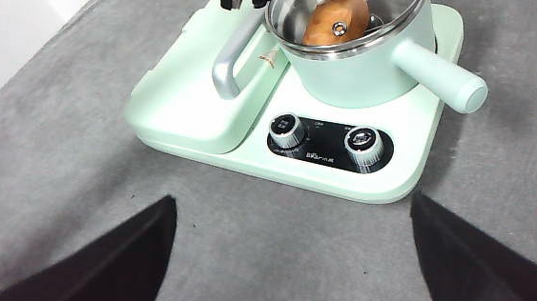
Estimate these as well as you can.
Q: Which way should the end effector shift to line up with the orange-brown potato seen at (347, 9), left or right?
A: right
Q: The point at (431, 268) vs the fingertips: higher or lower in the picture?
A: lower
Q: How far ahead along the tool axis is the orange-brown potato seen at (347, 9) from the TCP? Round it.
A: around 31 cm
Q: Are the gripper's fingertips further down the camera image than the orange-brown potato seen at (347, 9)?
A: yes
